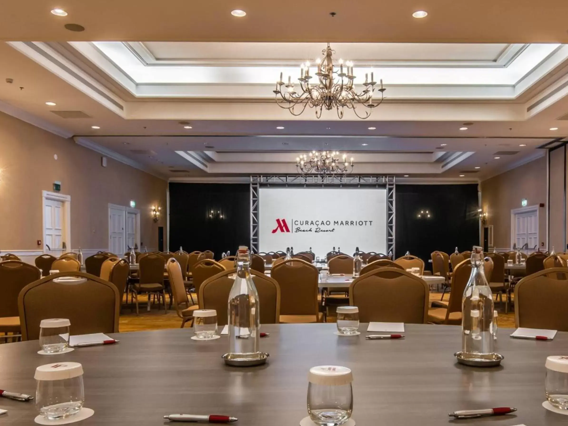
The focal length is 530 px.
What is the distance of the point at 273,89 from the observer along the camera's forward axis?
359 inches

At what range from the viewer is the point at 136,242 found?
1524cm

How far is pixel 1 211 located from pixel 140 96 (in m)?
2.94

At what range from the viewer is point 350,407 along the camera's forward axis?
37.7 inches

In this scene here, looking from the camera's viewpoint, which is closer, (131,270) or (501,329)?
(501,329)

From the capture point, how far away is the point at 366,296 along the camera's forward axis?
2.82 metres

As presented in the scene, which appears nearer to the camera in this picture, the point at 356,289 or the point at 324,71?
the point at 356,289

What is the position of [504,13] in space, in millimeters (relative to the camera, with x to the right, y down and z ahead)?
(2132, -1932, 5007)

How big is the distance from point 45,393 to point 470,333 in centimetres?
106

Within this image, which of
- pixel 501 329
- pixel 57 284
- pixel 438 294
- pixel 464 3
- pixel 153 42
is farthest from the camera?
pixel 438 294

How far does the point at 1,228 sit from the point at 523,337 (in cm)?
890

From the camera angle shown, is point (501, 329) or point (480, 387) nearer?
point (480, 387)

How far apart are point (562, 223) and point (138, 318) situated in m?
9.14

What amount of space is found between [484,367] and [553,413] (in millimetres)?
354

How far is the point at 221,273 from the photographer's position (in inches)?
113

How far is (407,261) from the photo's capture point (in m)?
6.33

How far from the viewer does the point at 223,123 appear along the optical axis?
9.83 meters

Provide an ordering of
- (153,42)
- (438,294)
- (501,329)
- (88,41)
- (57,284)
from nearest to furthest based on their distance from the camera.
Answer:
(501,329)
(57,284)
(88,41)
(153,42)
(438,294)

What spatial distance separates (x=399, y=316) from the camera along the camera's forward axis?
284cm

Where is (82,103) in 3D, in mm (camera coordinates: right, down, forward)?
(-3225, -1752, 8646)

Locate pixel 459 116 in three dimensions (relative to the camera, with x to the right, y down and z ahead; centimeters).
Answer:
(313, -173, 928)

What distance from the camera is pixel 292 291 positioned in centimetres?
424

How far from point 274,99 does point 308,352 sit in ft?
26.2
